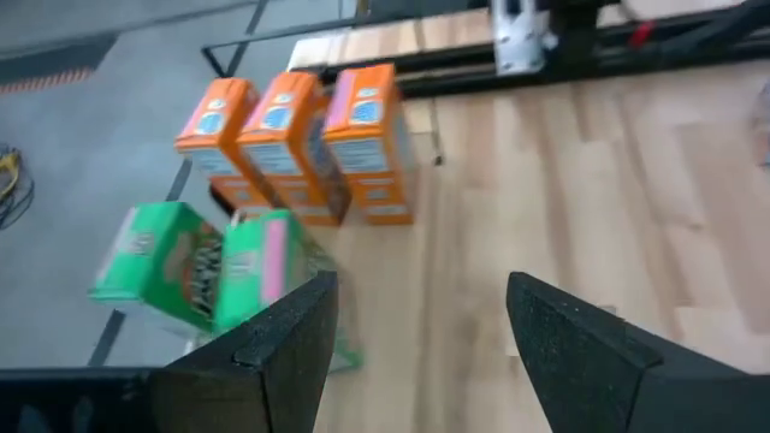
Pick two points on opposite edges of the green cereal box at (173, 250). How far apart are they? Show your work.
Physical size ≈ 7.8 cm
Endpoints: (147, 318), (190, 208)
Apparent size = √((190 - 147)² + (318 - 208)²) = 118 px
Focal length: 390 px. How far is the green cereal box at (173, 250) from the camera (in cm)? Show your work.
Depth = focal length × physical size / apparent size = 390 × 7.8 / 118 = 25.8 cm
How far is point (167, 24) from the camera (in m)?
2.83
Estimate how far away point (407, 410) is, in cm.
27.8
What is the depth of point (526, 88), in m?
0.48
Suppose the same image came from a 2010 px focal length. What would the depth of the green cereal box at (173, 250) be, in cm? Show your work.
Depth = focal length × physical size / apparent size = 2010 × 7.8 / 118 = 132.9 cm
